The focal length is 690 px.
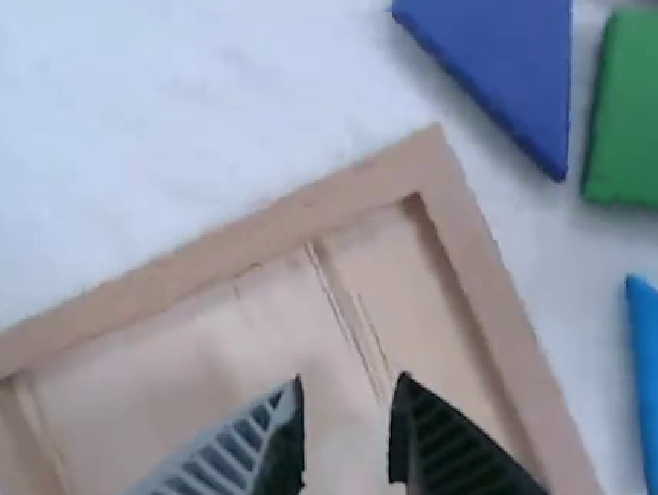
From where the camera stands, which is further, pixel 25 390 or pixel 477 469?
pixel 25 390

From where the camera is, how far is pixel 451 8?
131 millimetres

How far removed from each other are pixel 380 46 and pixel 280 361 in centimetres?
6.9

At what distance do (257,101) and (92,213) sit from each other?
0.04 meters

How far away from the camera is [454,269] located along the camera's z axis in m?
0.14

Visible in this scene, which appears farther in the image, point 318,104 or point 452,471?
point 318,104

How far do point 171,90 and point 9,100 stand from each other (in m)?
0.04

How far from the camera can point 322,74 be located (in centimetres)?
14.2

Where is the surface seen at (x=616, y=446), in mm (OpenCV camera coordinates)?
(59, 41, 143)

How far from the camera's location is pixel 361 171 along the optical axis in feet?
0.46

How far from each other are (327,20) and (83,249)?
7.2 cm

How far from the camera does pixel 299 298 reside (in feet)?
0.48

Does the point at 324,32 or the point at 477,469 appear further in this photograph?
the point at 324,32

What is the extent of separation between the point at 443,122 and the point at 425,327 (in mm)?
42

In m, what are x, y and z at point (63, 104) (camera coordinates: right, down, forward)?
(-0.057, -0.030, 0.150)

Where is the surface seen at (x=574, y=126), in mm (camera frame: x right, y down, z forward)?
(48, -24, 137)

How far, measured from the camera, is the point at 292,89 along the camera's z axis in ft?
0.47

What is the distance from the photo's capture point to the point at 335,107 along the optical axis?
0.469 ft

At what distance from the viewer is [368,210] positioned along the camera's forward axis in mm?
141

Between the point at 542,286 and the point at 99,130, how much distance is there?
9.9cm

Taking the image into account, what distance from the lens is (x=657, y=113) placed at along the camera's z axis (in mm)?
127
